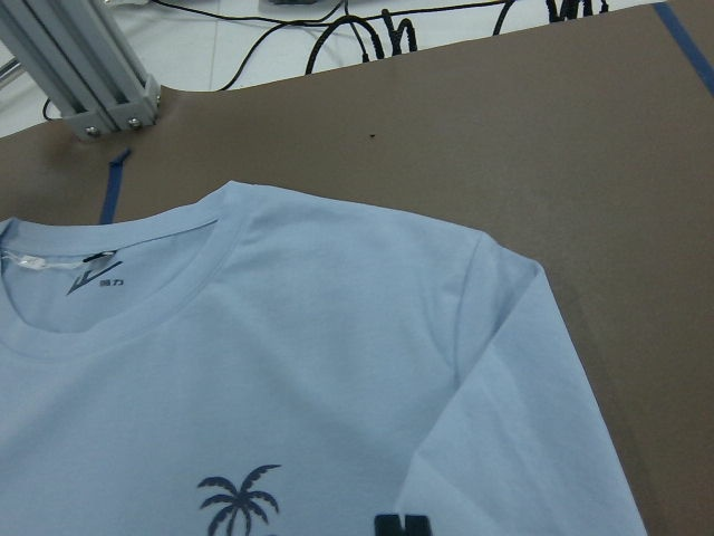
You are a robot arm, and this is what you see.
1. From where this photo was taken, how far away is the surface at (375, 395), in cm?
25.2 cm
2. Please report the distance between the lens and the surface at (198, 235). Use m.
0.327 m
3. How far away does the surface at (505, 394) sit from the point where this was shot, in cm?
22.6 cm
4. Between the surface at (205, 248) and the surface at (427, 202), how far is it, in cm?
13.9 cm
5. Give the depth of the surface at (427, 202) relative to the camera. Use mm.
309 mm
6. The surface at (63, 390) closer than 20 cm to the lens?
no
